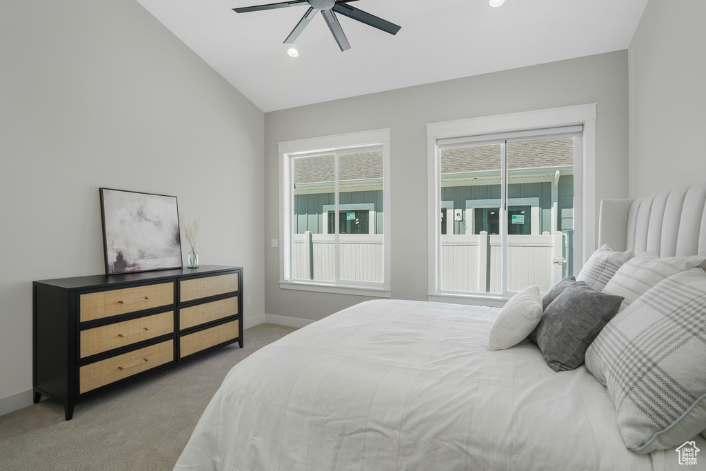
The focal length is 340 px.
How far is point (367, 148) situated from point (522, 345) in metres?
3.03

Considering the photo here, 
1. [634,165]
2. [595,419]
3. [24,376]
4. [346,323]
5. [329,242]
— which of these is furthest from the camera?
[329,242]

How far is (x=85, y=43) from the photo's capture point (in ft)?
8.62

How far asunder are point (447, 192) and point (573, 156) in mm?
1199

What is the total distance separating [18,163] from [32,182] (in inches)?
5.4

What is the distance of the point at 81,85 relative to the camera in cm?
260

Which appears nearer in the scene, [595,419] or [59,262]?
[595,419]

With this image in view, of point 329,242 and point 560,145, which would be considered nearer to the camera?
point 560,145

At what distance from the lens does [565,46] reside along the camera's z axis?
2932mm

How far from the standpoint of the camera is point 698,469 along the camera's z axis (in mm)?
787

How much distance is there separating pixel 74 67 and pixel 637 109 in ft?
14.5

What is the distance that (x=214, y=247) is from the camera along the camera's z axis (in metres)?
3.79

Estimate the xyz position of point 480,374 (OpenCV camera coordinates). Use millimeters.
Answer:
(454, 494, 1196)

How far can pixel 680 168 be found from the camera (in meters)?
1.95

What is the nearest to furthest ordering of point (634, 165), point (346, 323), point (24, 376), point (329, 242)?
point (346, 323), point (24, 376), point (634, 165), point (329, 242)

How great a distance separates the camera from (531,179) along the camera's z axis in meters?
3.32

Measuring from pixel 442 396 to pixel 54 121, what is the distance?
311cm

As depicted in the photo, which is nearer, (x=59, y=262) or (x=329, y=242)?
(x=59, y=262)

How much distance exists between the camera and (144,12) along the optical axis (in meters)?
3.07

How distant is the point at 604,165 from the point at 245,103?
3944 mm

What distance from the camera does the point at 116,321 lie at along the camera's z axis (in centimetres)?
235

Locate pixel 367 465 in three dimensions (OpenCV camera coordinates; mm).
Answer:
(47, 722, 1055)

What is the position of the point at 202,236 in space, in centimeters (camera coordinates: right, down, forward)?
(-164, 1, 364)
